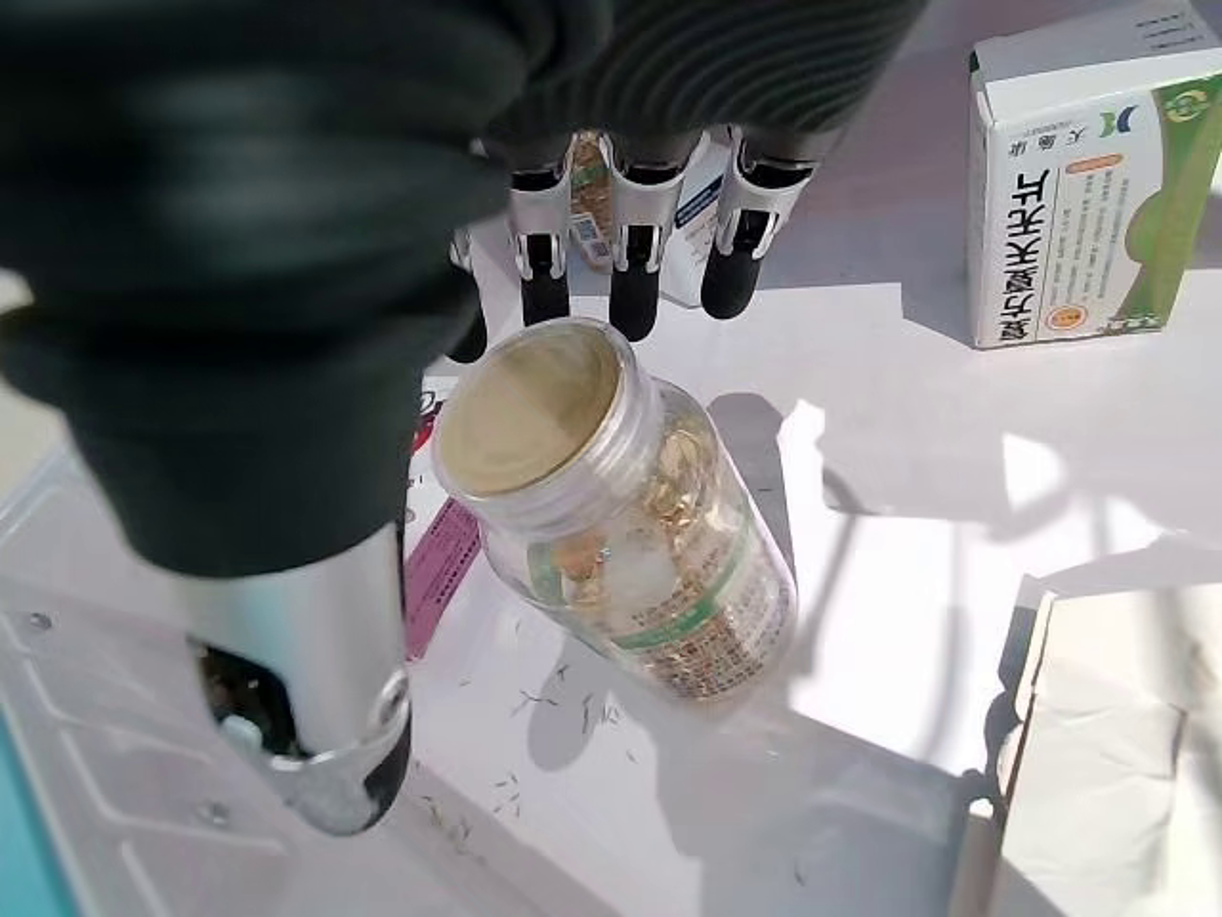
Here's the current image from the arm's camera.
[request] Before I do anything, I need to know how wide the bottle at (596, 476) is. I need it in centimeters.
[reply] 5.1 centimeters.
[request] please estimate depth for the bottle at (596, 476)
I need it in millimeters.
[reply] 101 millimeters.
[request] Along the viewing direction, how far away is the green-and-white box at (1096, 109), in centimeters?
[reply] 13.1 centimeters.
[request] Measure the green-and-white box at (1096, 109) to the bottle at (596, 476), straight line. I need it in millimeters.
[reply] 143 millimeters.
